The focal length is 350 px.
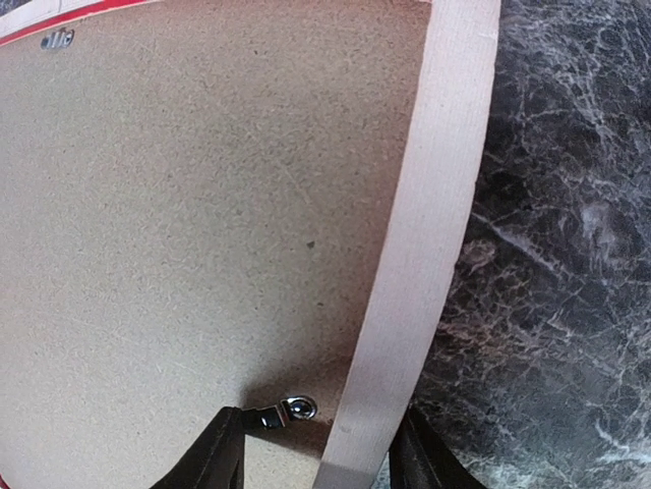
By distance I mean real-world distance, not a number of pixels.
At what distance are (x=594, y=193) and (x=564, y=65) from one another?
0.037m

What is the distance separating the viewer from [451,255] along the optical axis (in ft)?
0.245

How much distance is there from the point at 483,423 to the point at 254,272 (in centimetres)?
8.3

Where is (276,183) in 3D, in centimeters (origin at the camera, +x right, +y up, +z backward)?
(-1.1, 1.6, -9.2)

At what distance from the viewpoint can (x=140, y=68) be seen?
9.8cm

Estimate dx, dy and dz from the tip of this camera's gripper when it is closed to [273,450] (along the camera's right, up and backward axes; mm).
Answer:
(-14, -14, -5)

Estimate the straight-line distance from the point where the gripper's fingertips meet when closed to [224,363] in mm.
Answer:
33

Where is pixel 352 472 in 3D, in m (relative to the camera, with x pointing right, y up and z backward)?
(0.010, -0.064, -0.084)

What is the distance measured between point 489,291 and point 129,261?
0.358 feet

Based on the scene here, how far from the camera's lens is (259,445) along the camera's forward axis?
9.9 centimetres

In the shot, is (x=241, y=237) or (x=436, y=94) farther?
(x=241, y=237)

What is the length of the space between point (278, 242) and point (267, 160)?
0.023m

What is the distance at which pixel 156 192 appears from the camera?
0.326 ft

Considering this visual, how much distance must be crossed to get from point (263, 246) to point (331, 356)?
0.035 meters

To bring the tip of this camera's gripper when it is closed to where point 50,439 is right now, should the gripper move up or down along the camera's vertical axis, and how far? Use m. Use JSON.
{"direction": "down", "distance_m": 0.047}

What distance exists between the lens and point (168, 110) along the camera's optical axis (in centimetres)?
9.7

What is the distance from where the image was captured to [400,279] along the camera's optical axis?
0.255 ft

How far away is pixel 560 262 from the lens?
0.079 m

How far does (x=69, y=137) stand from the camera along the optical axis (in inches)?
4.15

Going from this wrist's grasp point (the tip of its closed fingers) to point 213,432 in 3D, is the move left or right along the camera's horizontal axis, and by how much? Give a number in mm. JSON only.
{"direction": "left", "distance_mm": 26}

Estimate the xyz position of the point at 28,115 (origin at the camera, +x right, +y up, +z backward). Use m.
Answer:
(-0.127, 0.057, -0.110)

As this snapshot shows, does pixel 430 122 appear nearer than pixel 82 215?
Yes

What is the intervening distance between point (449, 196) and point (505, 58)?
46 millimetres

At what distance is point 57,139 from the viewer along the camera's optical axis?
0.107 m

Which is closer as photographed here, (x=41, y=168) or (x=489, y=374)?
(x=489, y=374)
